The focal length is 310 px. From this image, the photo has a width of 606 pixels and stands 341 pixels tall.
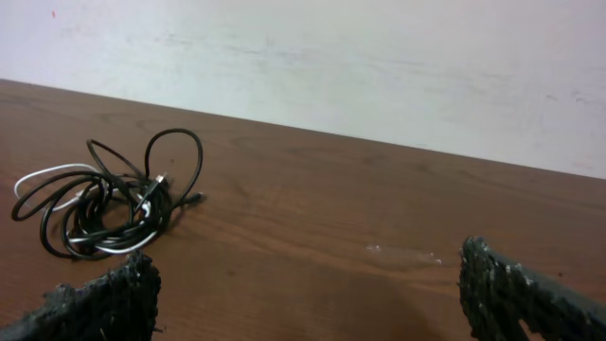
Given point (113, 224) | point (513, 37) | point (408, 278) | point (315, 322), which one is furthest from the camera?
point (513, 37)

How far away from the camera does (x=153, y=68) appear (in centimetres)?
65.1

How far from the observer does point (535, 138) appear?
0.540m

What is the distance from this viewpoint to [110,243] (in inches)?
12.10

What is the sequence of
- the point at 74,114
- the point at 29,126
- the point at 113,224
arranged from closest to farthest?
the point at 113,224
the point at 29,126
the point at 74,114

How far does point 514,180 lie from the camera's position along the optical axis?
0.504m

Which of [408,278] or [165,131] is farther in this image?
[165,131]

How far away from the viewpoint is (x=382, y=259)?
0.336m

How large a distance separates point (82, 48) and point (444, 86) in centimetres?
75.2

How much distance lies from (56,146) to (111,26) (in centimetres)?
28.8

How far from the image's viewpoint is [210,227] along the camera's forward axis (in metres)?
0.360

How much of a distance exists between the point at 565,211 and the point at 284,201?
40.1 cm

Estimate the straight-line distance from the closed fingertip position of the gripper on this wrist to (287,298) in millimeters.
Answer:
209

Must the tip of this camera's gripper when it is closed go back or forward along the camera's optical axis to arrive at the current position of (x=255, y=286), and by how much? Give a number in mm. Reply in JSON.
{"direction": "forward", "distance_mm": 199}

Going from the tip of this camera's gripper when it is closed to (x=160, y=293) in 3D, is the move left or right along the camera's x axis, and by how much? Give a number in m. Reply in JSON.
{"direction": "left", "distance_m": 0.128}

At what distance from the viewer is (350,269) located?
32.0 centimetres

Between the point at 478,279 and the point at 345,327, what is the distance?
21.4 centimetres

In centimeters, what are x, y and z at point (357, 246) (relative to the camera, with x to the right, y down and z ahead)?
(6.5, 8.8, 35.0)

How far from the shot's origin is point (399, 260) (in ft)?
1.099

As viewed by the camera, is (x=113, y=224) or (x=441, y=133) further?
(x=441, y=133)

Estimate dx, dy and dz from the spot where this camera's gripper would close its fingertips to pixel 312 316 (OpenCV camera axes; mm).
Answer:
(12, 96, 176)

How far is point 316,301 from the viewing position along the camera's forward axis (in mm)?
285

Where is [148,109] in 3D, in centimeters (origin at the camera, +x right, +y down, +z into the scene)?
(-33.0, -12.9, 66.4)

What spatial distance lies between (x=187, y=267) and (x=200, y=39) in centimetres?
46.3

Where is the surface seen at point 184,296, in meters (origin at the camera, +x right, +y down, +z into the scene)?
(-0.106, 0.116, 0.280)

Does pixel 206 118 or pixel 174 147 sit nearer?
pixel 174 147

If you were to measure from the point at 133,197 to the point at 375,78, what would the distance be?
1.422 ft
